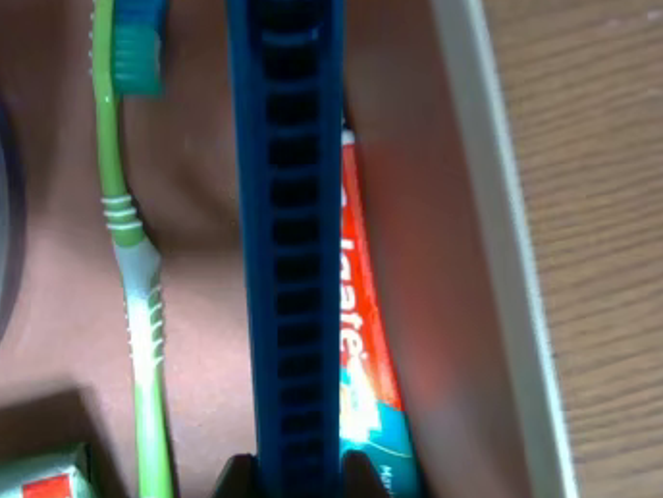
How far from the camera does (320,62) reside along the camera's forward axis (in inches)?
2.58

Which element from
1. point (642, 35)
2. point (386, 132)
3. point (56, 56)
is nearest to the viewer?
point (386, 132)

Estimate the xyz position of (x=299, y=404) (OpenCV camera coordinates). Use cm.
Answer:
(-0.4, 2.0, 7.9)

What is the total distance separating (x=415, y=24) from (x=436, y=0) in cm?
1.1

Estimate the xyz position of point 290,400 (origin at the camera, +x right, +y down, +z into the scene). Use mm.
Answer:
(-5, 19, 79)

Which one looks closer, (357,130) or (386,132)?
(386,132)

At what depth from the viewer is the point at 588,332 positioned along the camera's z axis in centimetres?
19.7

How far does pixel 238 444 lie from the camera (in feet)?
0.578

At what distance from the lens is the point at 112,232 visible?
6.59 inches

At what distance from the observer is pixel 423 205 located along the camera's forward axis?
12.7cm

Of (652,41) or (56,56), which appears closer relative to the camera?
(56,56)

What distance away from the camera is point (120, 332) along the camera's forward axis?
170 mm

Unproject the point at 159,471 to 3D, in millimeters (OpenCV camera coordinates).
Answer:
(-48, 61, 168)

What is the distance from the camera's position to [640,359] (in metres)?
0.201

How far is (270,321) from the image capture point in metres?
0.073

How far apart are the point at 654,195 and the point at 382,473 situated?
118 mm

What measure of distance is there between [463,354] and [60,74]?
127 millimetres

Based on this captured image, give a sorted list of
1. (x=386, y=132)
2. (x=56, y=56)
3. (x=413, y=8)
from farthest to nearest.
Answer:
(x=56, y=56) → (x=386, y=132) → (x=413, y=8)

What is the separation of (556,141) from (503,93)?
2.2 cm

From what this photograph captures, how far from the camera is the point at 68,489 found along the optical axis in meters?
0.143

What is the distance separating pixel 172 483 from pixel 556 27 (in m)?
0.173

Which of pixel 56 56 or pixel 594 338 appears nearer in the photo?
pixel 56 56

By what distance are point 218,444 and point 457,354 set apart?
84mm
